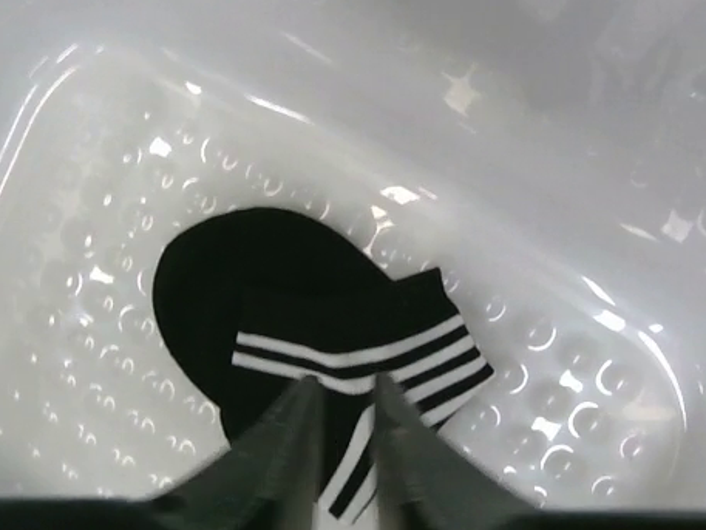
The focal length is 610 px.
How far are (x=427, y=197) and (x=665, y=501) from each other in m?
0.134

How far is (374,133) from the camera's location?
21.3 centimetres

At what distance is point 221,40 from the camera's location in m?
0.220

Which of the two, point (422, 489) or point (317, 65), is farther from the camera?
point (317, 65)

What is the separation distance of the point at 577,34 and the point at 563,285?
0.082 m

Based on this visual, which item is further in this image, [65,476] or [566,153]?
[65,476]

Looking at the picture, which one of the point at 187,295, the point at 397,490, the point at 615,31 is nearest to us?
the point at 397,490

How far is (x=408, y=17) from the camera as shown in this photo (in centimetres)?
20.9

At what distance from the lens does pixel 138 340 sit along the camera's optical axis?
232 mm

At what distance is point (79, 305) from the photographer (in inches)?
9.26

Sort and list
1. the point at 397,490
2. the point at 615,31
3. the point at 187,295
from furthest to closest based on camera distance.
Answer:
the point at 187,295, the point at 615,31, the point at 397,490

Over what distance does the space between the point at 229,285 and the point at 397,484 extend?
151 mm

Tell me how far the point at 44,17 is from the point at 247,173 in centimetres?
9.4

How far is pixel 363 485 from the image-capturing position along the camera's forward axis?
0.711ft

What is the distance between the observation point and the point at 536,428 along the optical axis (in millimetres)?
210

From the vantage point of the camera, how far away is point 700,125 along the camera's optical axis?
0.643 feet

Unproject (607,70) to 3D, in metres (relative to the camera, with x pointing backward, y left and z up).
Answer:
(-0.200, -0.083, 0.064)

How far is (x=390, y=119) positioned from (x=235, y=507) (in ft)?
0.542

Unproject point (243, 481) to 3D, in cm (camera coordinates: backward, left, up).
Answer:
(-8.0, 1.5, -2.9)

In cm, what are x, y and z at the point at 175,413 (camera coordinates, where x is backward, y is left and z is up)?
(-23.2, 6.9, -5.8)

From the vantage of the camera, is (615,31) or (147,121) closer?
(615,31)

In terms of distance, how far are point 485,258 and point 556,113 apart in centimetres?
5.3

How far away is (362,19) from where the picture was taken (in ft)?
0.693
